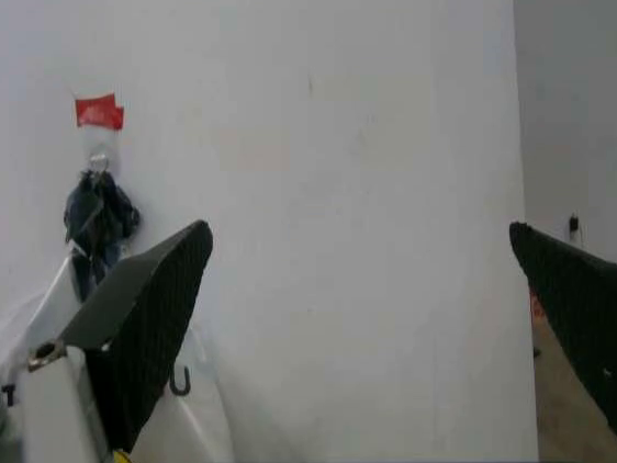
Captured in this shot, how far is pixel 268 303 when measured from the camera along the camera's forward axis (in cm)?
43.0

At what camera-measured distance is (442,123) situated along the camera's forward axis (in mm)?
413

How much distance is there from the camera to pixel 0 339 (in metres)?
0.421

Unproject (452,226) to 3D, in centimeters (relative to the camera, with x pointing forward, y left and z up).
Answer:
(41.5, -17.2, 0.4)

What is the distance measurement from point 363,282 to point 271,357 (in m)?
0.130

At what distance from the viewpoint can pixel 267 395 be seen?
1.417 ft

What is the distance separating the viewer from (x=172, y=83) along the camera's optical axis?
17.04 inches

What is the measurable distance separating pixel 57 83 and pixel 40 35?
0.050 meters

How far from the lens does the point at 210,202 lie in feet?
1.420

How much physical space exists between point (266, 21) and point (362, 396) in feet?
1.172

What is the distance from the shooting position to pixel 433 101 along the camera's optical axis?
0.413m

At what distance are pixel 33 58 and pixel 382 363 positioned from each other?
51.1 cm

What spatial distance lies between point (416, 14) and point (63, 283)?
0.476 metres

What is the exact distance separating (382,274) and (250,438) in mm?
218

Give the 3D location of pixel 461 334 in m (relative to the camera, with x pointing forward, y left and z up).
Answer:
(0.416, -0.183, -0.092)

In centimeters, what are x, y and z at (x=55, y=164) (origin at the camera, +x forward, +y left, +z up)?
(44.4, 31.2, 6.2)

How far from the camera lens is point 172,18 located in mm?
431

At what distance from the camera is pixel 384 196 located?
41.9 cm

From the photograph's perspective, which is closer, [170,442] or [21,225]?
[170,442]
